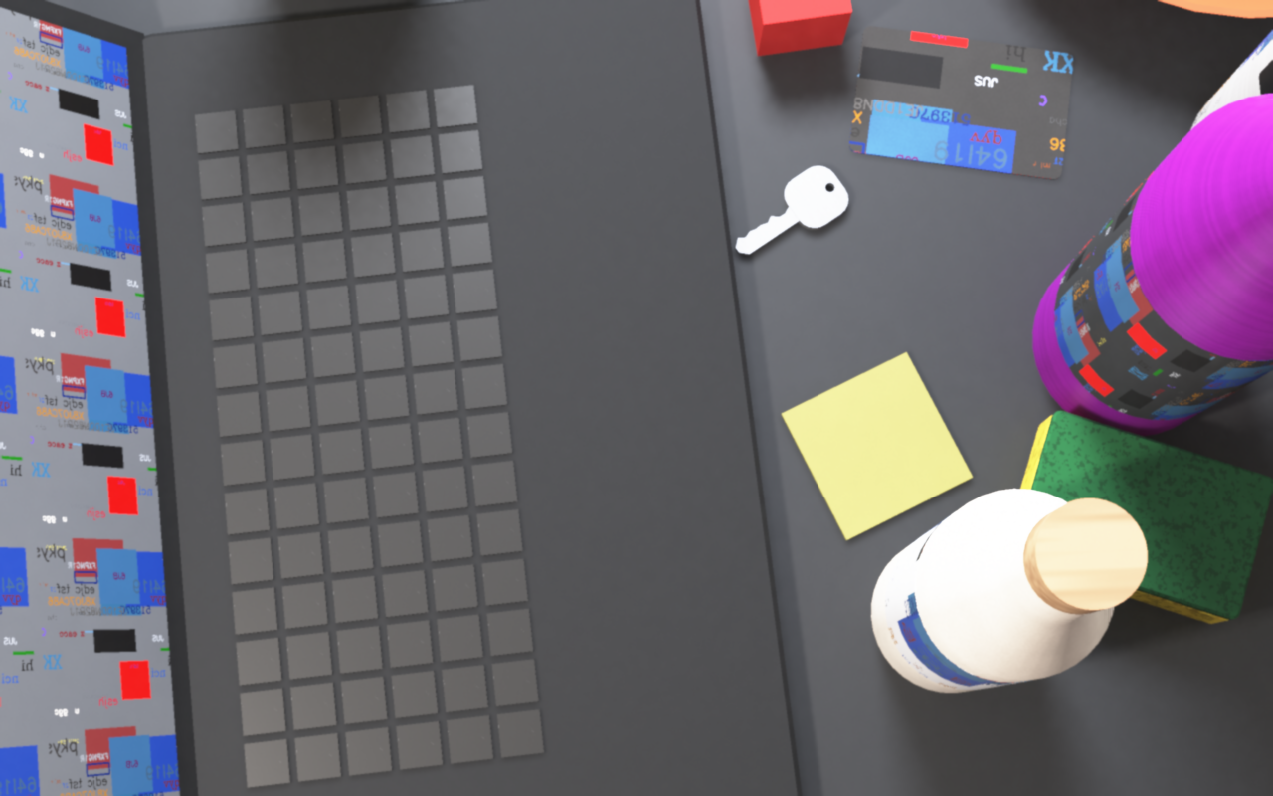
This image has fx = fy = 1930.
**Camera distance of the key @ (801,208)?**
Somewhere near 77.0 cm.

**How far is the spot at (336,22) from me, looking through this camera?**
Depth: 77.4 cm.

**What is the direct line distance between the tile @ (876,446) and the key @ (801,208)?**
Somewhere around 10.0 cm.

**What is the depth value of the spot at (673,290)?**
About 75.6 cm.

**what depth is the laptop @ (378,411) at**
74.5 cm or so.

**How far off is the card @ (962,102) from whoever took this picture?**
Approximately 78.2 cm.

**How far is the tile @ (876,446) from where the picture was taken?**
75.5 cm.

